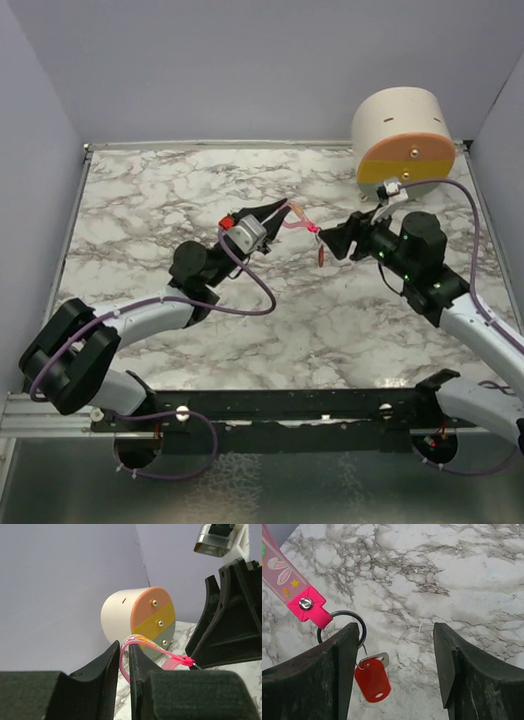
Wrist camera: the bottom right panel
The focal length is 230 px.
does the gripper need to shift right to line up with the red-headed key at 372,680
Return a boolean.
false
